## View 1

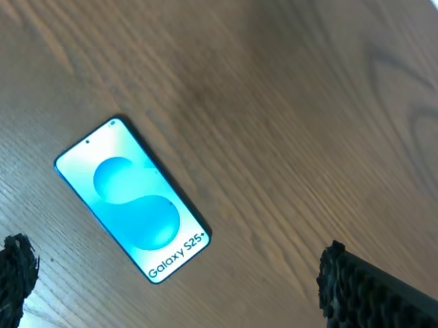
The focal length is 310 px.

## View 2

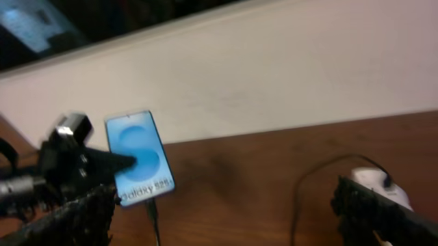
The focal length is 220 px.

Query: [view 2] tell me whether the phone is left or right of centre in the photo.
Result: left
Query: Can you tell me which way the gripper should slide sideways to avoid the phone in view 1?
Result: right
